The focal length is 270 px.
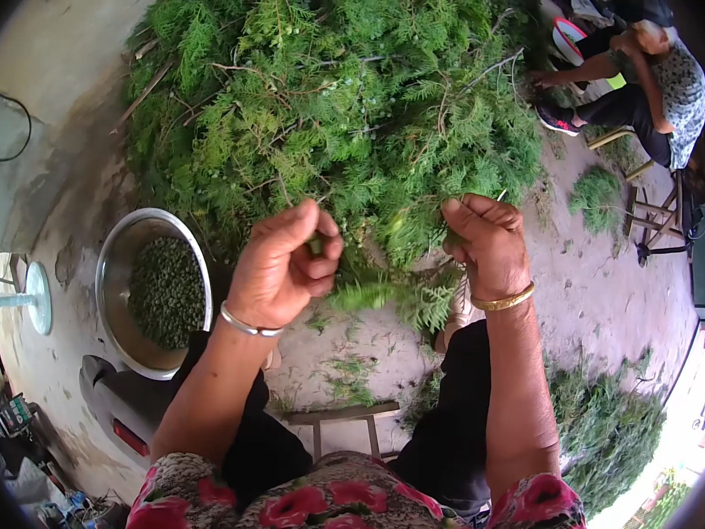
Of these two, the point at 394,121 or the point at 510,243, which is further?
the point at 394,121

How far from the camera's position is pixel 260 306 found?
0.697 feet

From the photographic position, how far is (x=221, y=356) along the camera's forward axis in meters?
0.21

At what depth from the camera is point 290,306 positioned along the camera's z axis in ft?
0.75

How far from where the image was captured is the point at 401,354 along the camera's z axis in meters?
0.70

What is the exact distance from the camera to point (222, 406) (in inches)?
8.21

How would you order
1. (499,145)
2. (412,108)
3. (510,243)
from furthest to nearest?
(499,145) > (412,108) > (510,243)

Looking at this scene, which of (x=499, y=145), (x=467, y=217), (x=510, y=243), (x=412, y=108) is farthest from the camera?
(x=499, y=145)

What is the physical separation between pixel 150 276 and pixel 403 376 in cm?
80.4

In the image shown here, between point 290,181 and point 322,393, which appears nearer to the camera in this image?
point 290,181

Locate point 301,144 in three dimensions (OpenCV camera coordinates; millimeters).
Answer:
(-110, -255, 532)

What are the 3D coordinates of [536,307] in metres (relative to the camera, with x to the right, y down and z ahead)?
(0.568, 0.139, 0.691)

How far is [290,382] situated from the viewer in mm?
693

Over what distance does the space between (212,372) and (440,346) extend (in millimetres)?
587

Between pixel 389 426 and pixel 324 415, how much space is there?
0.635 ft

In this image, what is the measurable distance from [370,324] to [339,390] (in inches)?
8.11

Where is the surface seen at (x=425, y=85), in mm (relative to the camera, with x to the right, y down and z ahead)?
(140, -337, 418)

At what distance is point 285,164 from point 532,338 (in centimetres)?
58.0

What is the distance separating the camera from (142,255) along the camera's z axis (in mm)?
669

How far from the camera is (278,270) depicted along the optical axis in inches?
8.40

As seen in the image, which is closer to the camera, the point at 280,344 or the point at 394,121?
the point at 394,121

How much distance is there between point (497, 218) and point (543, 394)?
0.18 metres

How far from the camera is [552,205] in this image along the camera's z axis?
697mm
